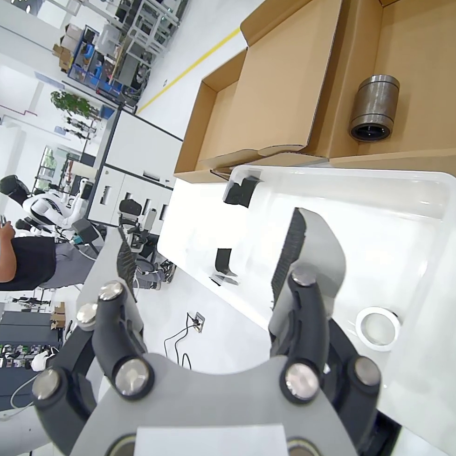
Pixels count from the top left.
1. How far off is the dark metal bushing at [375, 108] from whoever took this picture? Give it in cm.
Approximately 27.7 cm.
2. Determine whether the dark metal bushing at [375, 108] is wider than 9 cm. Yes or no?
No
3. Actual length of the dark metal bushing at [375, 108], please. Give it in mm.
It measures roughly 88 mm.
